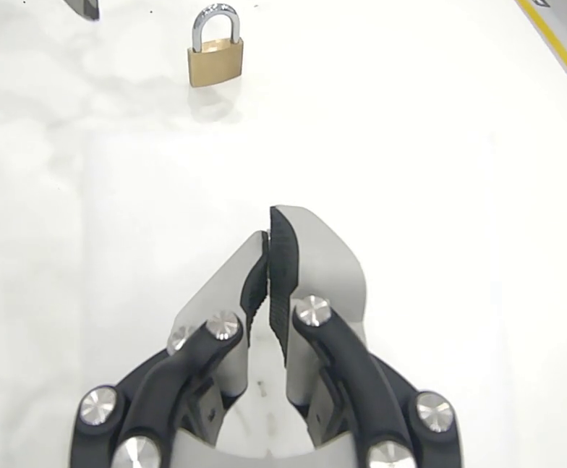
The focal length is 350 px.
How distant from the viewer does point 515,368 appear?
224 millimetres

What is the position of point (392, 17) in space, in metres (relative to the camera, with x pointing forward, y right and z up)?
(0.364, 0.116, 0.228)

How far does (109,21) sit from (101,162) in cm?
15.7

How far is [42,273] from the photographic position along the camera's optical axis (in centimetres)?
19.3

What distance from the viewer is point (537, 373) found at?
0.739 ft

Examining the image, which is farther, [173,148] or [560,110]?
[560,110]

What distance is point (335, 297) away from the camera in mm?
92

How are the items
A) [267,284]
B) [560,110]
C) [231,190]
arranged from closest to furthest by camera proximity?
[267,284] < [231,190] < [560,110]

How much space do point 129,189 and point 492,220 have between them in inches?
10.51

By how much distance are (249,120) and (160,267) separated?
0.446ft

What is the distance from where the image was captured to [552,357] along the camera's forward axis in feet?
0.76

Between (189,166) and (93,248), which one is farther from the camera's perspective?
(189,166)

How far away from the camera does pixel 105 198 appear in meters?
0.22

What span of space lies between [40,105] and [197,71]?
12.4cm

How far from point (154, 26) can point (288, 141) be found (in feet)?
0.56

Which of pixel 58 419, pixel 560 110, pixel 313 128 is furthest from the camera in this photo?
pixel 560 110

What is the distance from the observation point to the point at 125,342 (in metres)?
0.19

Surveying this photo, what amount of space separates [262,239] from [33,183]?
0.643ft

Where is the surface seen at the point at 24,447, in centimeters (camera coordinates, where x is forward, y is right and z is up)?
(15.6, -12.9, -10.8)

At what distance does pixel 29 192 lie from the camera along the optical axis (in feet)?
0.70

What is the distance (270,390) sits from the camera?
190mm

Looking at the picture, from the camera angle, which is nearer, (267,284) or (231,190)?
(267,284)

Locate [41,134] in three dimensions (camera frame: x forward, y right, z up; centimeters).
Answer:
(23.1, -17.5, 7.3)
